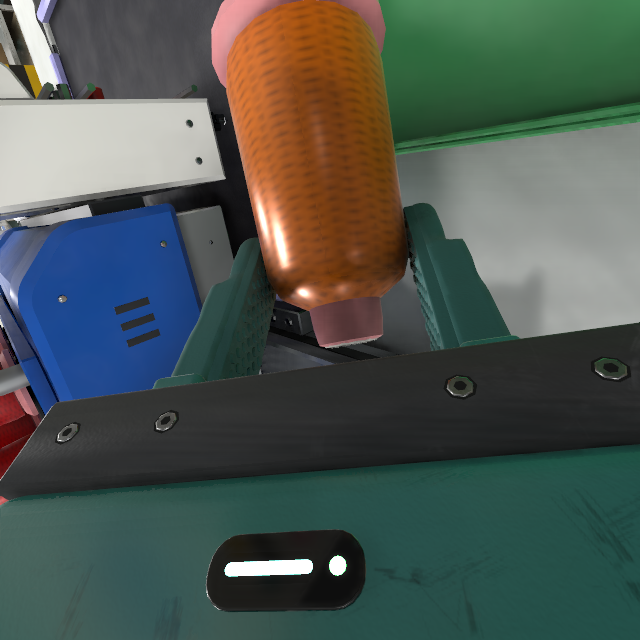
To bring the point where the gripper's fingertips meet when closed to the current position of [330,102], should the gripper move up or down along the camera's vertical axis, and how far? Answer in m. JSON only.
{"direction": "up", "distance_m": 0.036}

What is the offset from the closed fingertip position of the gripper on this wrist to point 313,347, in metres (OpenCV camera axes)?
(-0.013, 0.058, 0.237)

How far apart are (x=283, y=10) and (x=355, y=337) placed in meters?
0.103

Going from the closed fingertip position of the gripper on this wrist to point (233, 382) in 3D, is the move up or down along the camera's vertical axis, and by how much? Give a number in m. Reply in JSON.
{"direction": "down", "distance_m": 0.041}

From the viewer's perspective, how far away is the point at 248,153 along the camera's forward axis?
0.128 meters

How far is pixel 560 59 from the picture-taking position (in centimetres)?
19.5

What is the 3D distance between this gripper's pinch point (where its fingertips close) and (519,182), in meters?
0.150

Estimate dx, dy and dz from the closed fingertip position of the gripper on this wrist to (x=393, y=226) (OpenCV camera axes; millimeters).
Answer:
(17, 0, -29)

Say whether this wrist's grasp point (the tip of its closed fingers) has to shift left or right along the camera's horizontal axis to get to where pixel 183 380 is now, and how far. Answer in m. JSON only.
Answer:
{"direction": "left", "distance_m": 0.039}

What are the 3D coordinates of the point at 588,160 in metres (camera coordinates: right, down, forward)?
(0.143, -0.085, 0.203)

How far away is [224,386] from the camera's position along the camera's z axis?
0.234 ft

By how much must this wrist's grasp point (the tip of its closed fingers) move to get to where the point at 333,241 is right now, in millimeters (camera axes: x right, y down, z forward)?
(-3, 6, -36)

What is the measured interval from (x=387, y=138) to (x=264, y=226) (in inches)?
1.97

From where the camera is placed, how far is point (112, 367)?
11.75 inches

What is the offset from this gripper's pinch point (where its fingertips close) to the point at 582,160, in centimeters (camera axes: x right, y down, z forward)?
(13.4, -5.6, 5.6)

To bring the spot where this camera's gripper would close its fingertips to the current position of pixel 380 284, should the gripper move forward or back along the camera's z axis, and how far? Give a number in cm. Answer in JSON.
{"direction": "back", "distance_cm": 2.5}

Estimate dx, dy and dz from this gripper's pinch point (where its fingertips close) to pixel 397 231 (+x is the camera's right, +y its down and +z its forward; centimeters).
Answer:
(1.8, 0.1, -2.7)

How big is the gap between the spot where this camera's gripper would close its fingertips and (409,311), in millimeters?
194

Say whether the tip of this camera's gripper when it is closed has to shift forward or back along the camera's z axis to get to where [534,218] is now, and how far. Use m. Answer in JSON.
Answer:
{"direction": "forward", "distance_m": 0.083}

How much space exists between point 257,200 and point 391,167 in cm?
4.6
